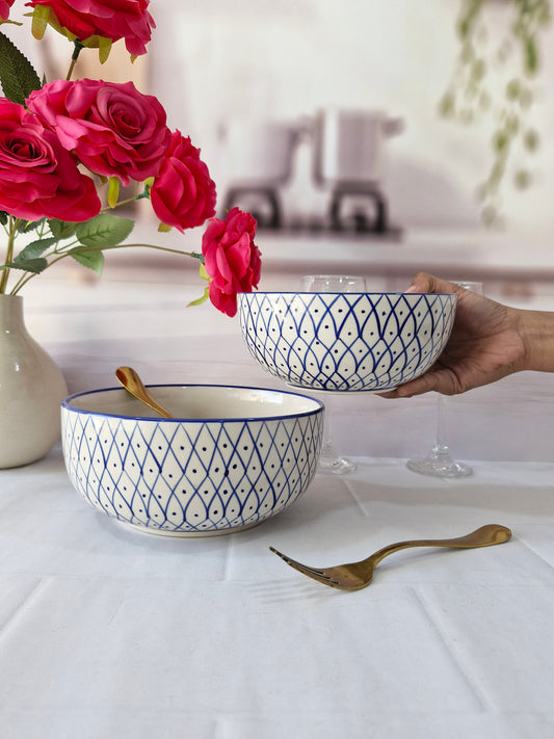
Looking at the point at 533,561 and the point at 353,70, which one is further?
the point at 353,70

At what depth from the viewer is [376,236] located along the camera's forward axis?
95cm

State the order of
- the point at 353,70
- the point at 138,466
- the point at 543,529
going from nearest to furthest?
the point at 138,466 < the point at 543,529 < the point at 353,70

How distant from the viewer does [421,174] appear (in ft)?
3.09

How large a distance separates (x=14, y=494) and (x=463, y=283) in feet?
2.13

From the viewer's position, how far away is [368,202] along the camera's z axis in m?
0.95

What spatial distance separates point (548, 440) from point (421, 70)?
1.97 ft

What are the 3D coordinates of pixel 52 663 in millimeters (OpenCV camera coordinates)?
(-134, 176, 367)

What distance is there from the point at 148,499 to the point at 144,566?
0.06 m

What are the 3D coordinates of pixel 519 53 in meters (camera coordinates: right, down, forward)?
(0.37, -0.48, 0.93)

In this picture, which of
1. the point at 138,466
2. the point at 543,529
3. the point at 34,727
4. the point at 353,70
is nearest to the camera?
the point at 34,727

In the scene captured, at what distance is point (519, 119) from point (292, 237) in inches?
15.3

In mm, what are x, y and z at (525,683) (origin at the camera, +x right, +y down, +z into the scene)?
(145, 183, 358)

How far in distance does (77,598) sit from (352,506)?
1.10 ft

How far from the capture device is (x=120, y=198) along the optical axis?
3.15 ft

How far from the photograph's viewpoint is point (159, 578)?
49cm

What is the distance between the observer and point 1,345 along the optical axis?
798 millimetres

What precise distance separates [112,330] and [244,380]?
0.23 meters

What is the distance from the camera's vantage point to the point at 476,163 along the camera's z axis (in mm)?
939

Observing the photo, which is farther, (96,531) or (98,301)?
(98,301)

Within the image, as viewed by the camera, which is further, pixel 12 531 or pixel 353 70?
pixel 353 70

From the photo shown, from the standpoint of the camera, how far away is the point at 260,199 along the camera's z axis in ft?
3.12

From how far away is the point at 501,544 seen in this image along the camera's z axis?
589mm
